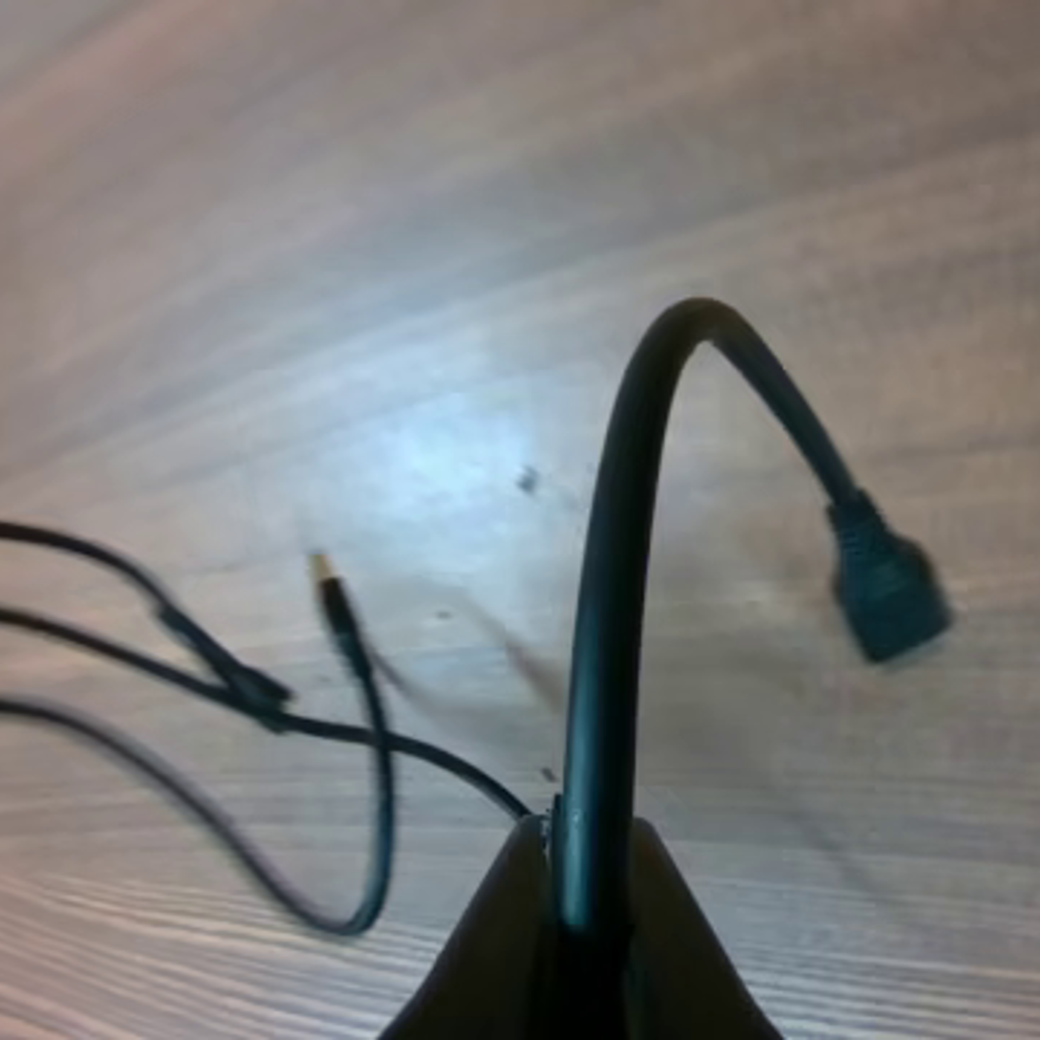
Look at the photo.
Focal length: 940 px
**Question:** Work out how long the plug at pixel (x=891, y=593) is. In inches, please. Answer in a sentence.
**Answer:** At its longest, the plug at pixel (x=891, y=593) measures roughly 2.1 inches.

